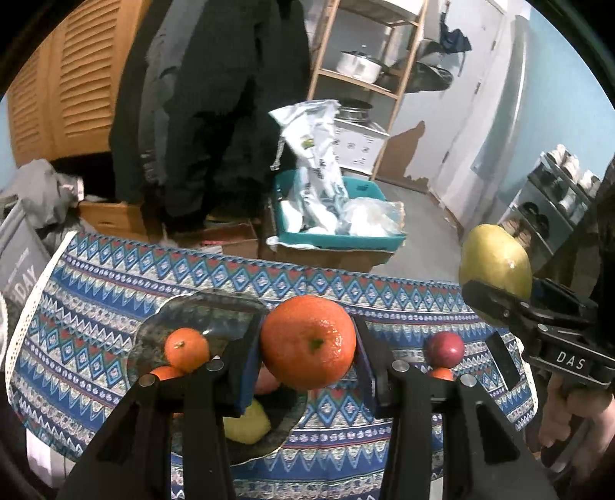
Would you say the blue patterned cloth located at (115,292) is behind the surface at (234,145), depth-wise, from the camera's view? Write 1 for yes and 0 for no.
Answer: 0
Would you say the surface at (125,231) is behind the red apple located at (445,348), depth-wise, from the camera's view? Write 1 for yes and 0 for no.
Answer: 1
Would you say the teal crate located at (338,239) is behind the yellow fruit located at (248,423), depth-wise, from the camera's view? Write 1 for yes and 0 for no.
Answer: 1
Would you say the surface at (303,348) is behind the surface at (416,287), depth-wise, from the camera's view? Write 1 for yes and 0 for no.
Answer: 0
Would you say the surface at (356,90) is behind the surface at (253,163), depth-wise, from the camera's view? Write 1 for yes and 0 for no.
Answer: 1
Is the separation between the surface at (360,244) and the camera under 20 cm? Write 1 for yes and 0 for no.
Answer: 0
Checking: how far is the red apple located at (445,348) from the surface at (356,90) (centimeters)?
Answer: 99.4 cm
